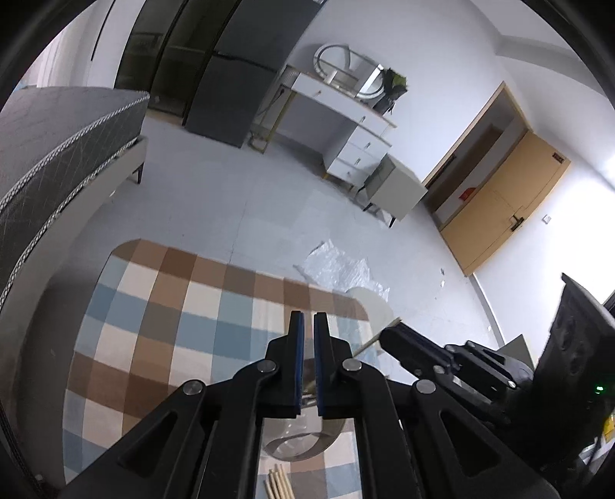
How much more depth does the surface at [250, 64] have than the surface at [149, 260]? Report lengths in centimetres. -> 72.0
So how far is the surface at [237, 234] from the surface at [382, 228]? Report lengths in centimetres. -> 129.3
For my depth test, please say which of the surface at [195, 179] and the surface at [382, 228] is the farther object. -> surface at [382, 228]
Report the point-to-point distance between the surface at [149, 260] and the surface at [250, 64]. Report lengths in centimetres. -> 145.2
